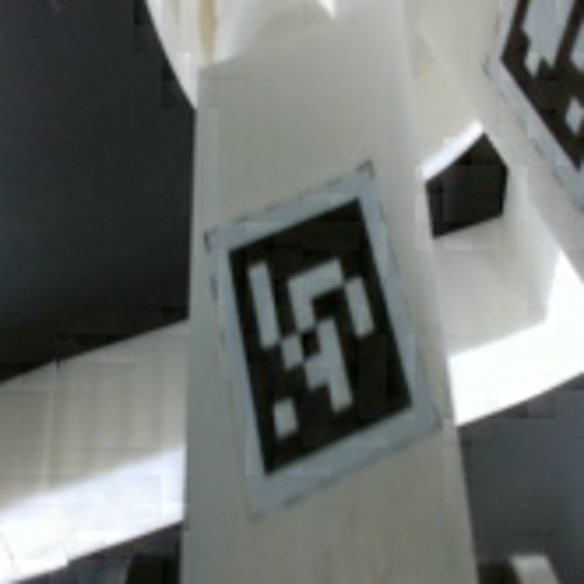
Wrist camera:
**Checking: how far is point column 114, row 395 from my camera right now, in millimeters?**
about 171 millimeters

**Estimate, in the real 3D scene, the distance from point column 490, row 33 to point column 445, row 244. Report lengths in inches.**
about 3.2 inches

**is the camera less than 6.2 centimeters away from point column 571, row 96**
no

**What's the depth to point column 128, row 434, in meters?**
about 0.164 meters

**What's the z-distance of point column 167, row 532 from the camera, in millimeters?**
about 225 millimeters

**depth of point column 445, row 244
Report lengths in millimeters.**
about 187 millimeters

